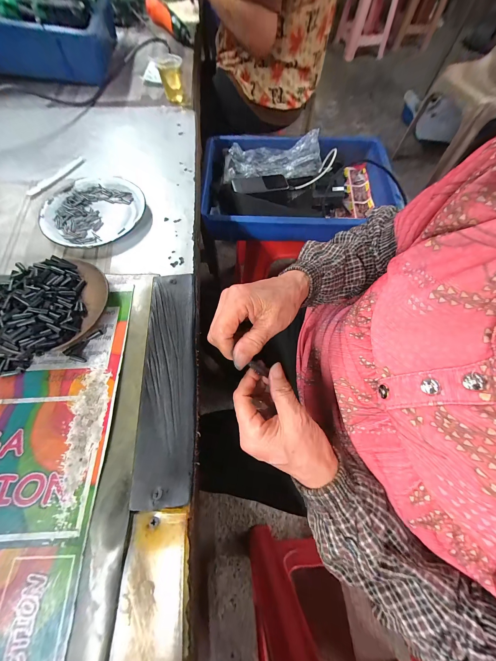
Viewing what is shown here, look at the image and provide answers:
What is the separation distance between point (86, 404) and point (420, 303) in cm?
31.1

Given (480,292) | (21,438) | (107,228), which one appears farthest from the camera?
(107,228)

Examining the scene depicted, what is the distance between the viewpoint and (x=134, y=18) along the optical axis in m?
0.70

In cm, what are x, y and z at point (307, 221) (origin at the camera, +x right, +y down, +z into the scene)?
(12.1, -22.1, 45.1)

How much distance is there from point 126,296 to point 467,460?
0.34 m

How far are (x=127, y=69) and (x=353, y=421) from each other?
89.3 cm

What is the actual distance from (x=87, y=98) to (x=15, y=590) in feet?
2.56

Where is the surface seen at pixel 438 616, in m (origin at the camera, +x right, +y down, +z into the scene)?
(0.150, 0.225, 0.176)

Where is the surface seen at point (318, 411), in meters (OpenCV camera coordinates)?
(0.091, 0.104, 0.287)

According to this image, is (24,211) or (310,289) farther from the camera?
(24,211)

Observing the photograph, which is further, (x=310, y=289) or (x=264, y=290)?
(x=310, y=289)

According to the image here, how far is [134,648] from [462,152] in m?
1.84

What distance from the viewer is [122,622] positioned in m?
0.15

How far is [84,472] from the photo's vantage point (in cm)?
19.2

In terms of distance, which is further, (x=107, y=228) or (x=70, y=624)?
(x=107, y=228)

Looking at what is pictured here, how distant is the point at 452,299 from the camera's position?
0.16 metres

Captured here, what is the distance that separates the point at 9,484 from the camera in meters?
0.19

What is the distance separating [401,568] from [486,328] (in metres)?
0.21

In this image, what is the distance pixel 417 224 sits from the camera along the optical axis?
22.7 cm

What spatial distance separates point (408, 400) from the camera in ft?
0.60

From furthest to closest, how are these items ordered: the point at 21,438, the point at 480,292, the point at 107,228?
the point at 107,228, the point at 21,438, the point at 480,292

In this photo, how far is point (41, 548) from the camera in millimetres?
173

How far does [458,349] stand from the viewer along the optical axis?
170 millimetres
